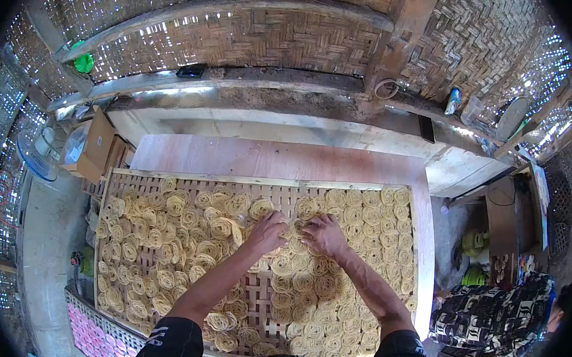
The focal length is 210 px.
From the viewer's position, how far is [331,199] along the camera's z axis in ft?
2.077

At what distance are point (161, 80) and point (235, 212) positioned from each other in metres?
0.565

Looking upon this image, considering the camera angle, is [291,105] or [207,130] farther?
[207,130]

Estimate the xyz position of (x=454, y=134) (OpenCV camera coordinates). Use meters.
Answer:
(0.839, -0.213, 0.736)

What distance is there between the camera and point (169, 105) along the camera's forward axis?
2.251 ft

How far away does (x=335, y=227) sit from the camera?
527mm

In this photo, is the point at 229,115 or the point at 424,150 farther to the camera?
the point at 424,150

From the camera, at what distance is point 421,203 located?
64.4 centimetres

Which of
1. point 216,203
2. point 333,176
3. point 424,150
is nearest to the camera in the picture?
point 216,203

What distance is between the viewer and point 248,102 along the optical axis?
70.7 cm

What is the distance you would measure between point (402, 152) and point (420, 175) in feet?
0.668

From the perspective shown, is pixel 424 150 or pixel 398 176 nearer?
pixel 398 176

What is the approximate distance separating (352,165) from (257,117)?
38.8 cm

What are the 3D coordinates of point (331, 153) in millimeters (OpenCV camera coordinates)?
(162, -87, 706)

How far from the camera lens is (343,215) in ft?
2.020

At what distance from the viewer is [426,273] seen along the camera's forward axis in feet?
1.768

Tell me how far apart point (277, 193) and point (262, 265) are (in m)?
0.225

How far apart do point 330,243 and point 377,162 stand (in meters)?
0.380

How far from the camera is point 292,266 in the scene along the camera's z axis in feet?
1.799

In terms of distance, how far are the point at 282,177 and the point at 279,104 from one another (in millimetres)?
272

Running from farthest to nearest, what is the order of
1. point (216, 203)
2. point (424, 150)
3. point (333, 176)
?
1. point (424, 150)
2. point (333, 176)
3. point (216, 203)

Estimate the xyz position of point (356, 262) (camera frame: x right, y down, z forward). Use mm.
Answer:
(174, 204, 449)

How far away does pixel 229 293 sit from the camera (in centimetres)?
50.3
